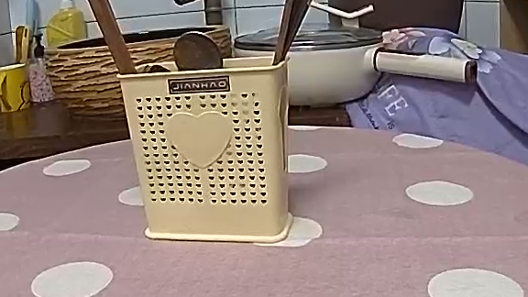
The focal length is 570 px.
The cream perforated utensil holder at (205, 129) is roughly 0.134m across.
